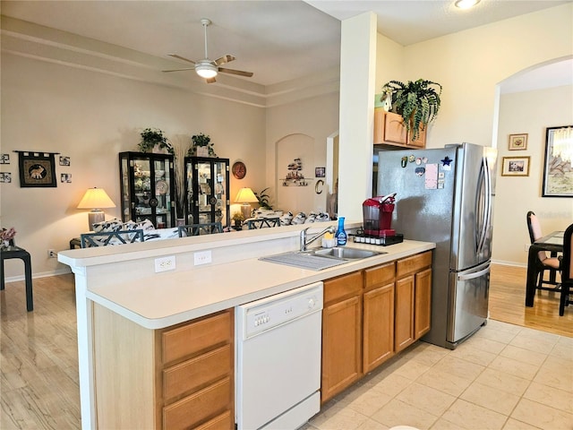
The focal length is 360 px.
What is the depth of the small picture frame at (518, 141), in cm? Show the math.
Endpoints: (508, 141), (527, 141)
True size: about 31.9 cm
Size in the image = 527 - 508 = 19 px
Distance from the camera = focal length * true size / size in the image = 360 * 31.9 / 19 = 604.4 cm
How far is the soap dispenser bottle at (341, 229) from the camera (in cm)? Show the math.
Endpoints: (341, 216), (341, 246)
True size: about 23.9 cm
Size in the image = 246 - 216 = 30 px
Distance from the camera = focal length * true size / size in the image = 360 * 23.9 / 30 = 286.8 cm
